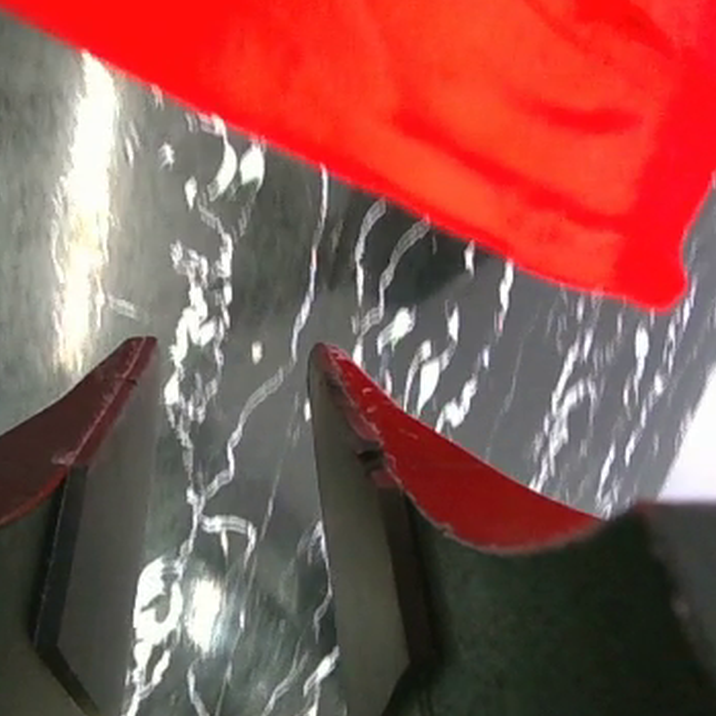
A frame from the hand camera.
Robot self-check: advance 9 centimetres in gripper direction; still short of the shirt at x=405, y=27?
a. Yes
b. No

a

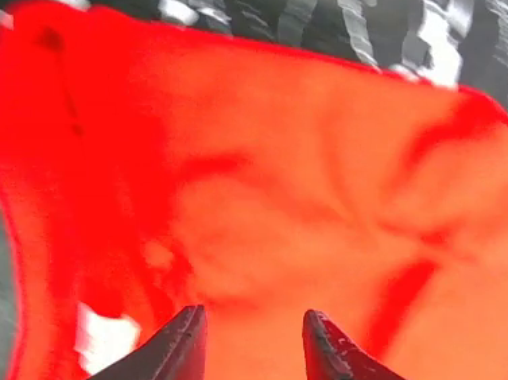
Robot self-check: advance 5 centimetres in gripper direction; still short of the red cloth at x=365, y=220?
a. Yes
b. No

a

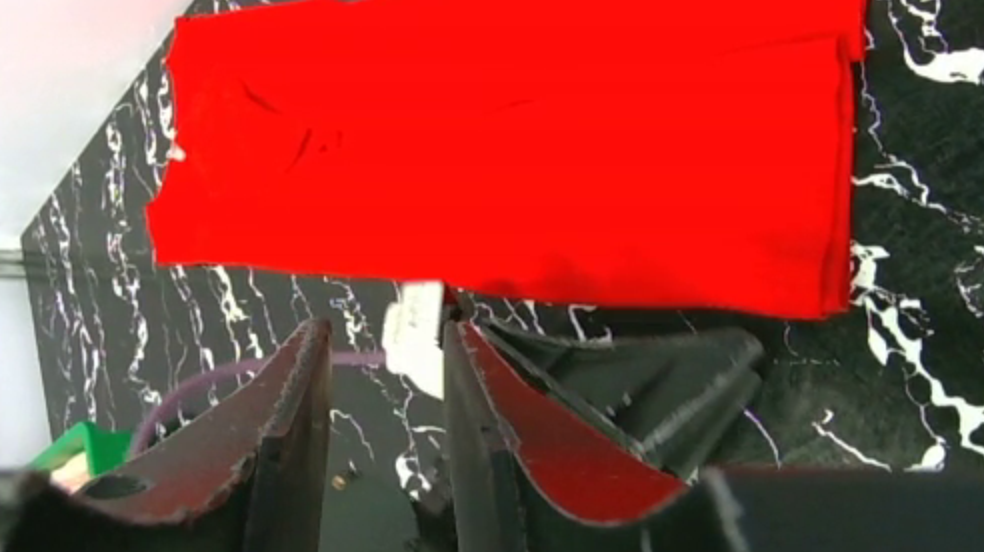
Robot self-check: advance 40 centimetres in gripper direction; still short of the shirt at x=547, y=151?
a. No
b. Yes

a

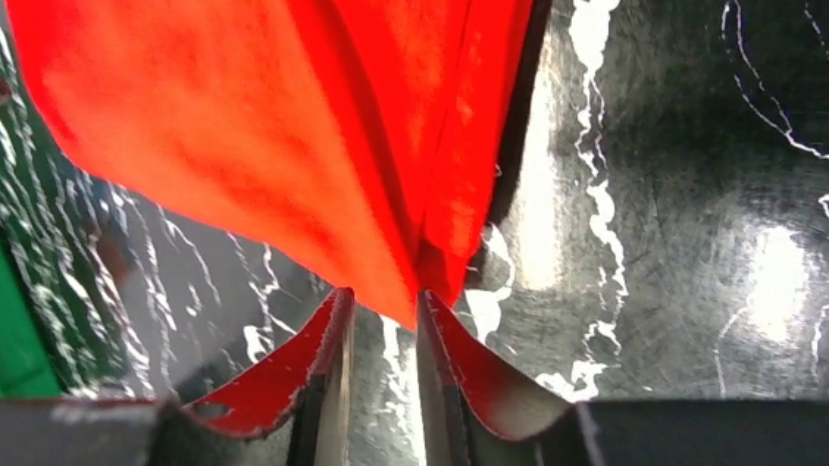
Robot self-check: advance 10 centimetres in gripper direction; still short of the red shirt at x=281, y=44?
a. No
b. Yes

a

